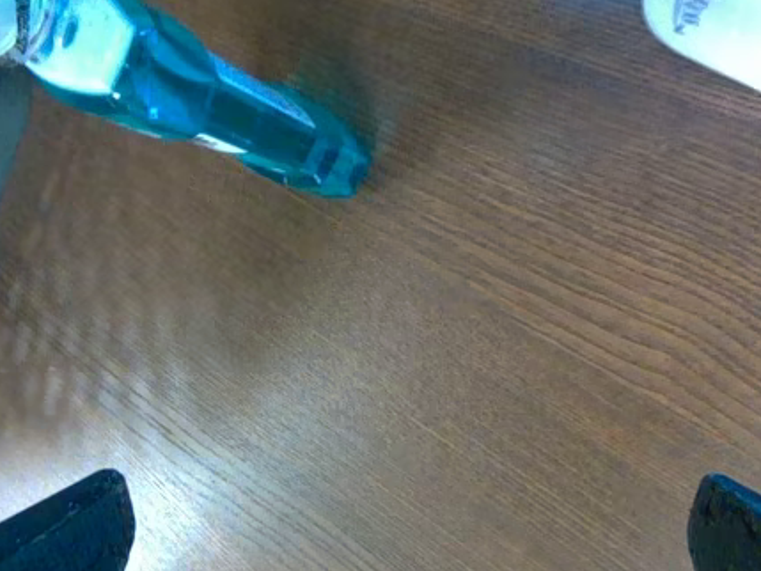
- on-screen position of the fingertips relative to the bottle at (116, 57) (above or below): Below.
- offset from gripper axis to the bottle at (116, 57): Left: 3 inches and up: 3 inches.
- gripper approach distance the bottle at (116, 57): 4 inches.
